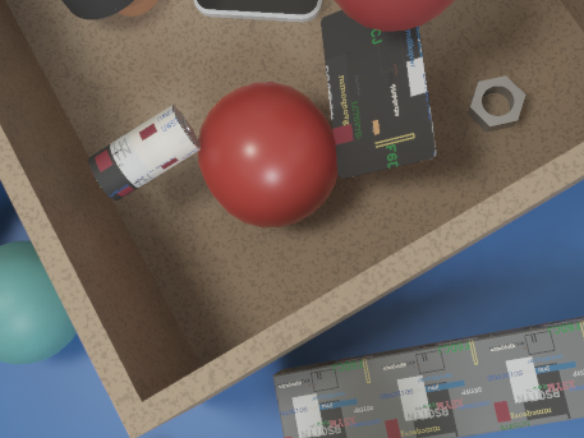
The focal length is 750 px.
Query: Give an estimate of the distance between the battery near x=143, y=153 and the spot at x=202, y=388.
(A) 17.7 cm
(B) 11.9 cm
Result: (B)
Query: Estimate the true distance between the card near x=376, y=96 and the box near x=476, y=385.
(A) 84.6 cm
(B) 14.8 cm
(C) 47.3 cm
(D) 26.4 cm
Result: (B)
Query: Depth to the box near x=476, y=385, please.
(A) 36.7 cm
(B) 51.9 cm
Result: (A)
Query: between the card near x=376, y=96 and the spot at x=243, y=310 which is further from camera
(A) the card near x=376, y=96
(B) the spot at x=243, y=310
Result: (B)
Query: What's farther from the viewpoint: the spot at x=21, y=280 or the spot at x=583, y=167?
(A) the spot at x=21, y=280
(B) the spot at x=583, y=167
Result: (A)
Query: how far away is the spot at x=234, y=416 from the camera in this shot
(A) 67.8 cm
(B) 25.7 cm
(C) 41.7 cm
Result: (C)
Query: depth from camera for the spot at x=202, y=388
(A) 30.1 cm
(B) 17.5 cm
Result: (A)
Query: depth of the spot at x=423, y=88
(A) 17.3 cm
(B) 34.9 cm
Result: (B)
